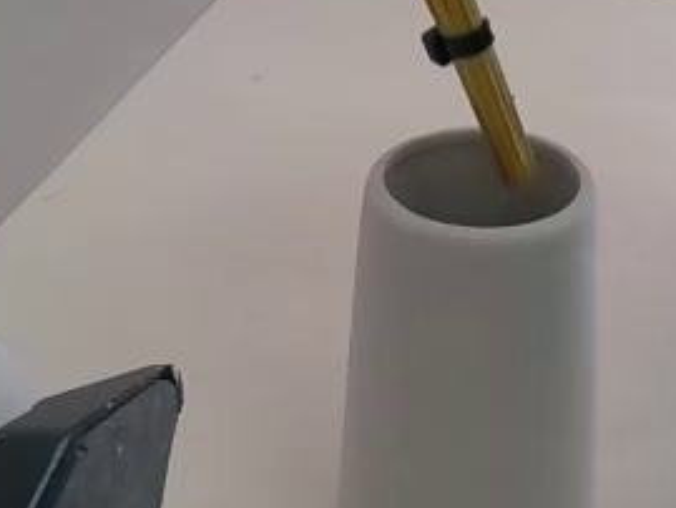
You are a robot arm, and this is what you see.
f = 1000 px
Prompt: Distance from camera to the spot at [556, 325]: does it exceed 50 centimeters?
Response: nope

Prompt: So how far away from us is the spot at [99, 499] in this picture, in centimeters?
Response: 7.9

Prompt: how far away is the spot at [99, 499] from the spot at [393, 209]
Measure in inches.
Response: 6.1

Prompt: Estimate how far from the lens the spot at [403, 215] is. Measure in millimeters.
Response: 225

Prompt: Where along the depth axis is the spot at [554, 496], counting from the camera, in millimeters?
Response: 261

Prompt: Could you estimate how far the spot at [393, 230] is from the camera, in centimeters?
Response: 22.6

